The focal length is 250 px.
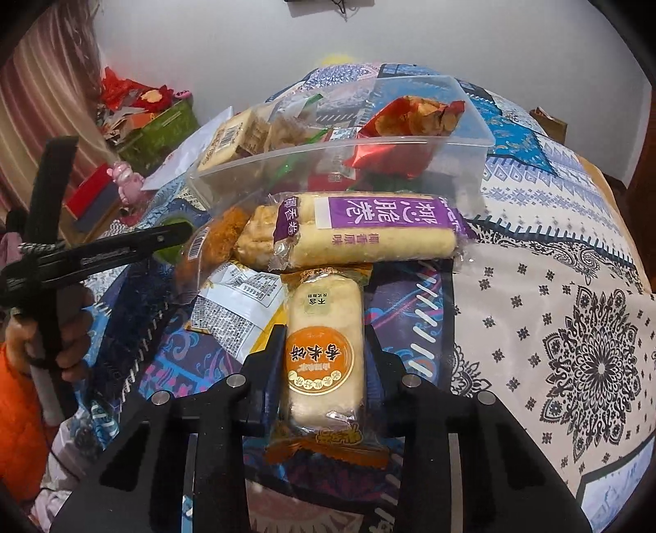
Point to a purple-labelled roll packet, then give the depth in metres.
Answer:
[369,234], 0.126 metres

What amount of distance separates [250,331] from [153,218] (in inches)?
13.78

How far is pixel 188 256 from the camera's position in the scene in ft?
0.55

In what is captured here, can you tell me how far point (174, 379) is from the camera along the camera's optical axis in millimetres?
141

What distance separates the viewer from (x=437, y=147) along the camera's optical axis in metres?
0.13

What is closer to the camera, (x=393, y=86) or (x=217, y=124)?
(x=393, y=86)

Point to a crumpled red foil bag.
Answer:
[410, 119]

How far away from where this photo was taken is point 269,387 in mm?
76

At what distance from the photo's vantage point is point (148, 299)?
0.703 feet

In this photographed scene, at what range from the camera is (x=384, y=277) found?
6.04 inches

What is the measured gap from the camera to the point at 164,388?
137mm

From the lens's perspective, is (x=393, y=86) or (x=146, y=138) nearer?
(x=393, y=86)

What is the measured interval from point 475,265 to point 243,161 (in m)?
0.18

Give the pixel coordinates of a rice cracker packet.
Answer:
(326, 353)

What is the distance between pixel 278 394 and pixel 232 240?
0.12 m

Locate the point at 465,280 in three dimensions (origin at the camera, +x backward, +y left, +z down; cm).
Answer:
(-13.6, -8.7, 0.5)

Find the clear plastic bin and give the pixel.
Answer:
(451, 140)

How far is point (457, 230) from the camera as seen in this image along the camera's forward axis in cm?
13.1

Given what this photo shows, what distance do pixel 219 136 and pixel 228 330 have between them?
19.3 centimetres

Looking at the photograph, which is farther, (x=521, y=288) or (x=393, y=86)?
(x=393, y=86)

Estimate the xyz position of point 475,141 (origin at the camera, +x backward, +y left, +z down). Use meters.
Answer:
(-0.115, -0.092, -0.077)
